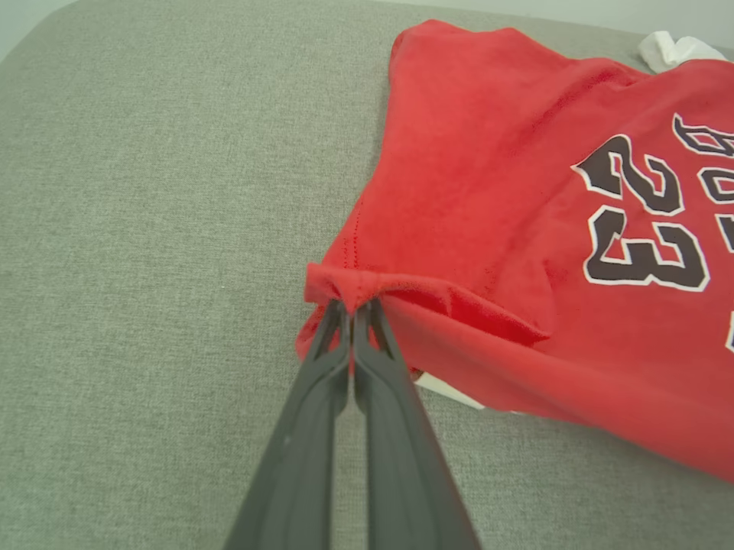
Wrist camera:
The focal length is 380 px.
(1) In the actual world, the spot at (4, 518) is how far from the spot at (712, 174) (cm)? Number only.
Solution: 39.6
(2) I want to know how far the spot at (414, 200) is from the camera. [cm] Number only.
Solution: 18.7
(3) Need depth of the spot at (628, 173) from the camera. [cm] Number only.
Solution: 20.5
